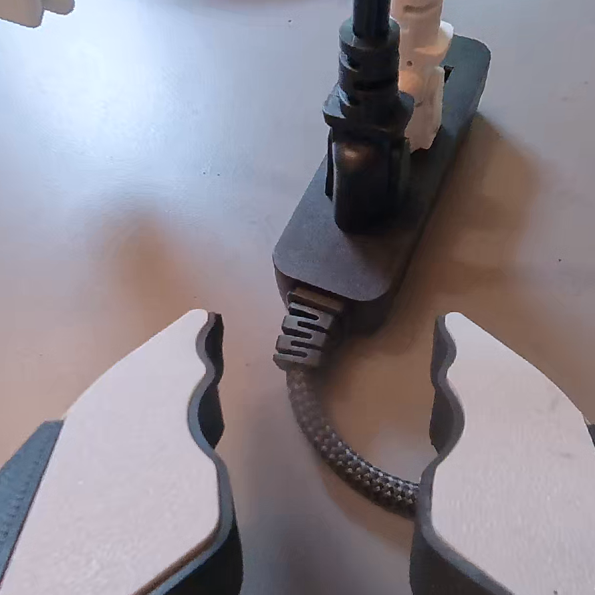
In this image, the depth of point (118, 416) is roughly 9.3 centimetres.
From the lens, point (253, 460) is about 15.9 centimetres away.
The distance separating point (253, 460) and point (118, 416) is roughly 7.5 centimetres.
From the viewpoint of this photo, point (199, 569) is 6.6 centimetres away.
